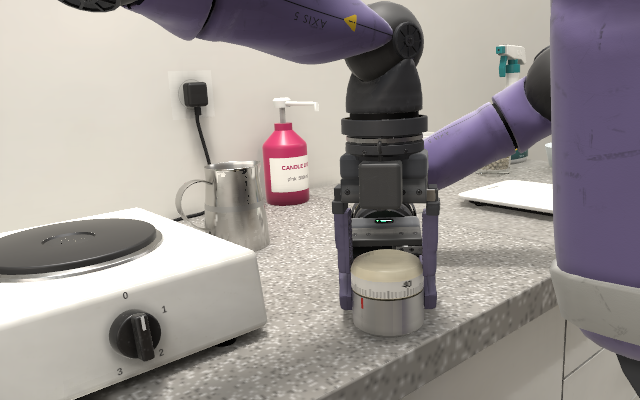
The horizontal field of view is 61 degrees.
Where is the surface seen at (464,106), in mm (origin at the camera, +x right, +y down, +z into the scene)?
(372, -241, 1388)

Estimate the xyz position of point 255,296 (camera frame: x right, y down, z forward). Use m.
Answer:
(-0.054, 0.081, 0.453)

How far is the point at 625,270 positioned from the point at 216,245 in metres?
0.333

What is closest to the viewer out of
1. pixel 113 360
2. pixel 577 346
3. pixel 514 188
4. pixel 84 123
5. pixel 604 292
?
pixel 604 292

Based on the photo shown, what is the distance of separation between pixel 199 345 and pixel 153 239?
0.115m

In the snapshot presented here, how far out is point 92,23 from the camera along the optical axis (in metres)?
0.788

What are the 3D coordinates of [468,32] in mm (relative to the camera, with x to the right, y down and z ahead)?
(374, -422, 1357)

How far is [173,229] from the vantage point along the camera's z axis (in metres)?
0.535

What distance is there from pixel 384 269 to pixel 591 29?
10.26 inches

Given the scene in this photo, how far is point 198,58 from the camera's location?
0.901 meters

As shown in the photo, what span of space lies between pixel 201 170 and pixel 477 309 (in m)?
0.581

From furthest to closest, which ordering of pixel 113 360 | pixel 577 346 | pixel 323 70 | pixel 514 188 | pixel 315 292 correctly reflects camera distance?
1. pixel 323 70
2. pixel 514 188
3. pixel 577 346
4. pixel 315 292
5. pixel 113 360

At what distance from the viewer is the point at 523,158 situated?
49.87 inches

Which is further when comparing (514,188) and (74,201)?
(514,188)

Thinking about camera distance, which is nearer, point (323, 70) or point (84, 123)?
point (84, 123)

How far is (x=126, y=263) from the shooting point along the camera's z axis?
437 millimetres

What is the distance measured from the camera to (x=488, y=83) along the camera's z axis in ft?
4.730

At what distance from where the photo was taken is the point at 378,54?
39.9 cm

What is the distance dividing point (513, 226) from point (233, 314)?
1.530ft

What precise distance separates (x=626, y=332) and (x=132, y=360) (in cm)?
31.5

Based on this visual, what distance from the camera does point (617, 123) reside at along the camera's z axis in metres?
0.213

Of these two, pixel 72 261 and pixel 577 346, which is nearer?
pixel 72 261

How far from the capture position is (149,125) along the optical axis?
863mm
